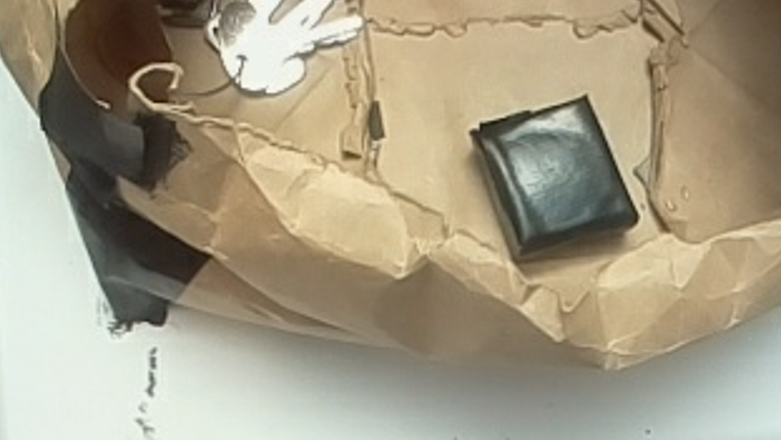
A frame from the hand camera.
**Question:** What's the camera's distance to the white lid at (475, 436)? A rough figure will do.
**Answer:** Approximately 29 centimetres.

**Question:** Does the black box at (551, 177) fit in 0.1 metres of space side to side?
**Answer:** yes

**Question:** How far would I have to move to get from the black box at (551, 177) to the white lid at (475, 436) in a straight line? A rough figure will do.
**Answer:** Looks like 9 centimetres.

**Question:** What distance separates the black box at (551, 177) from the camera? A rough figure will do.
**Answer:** 28 centimetres.

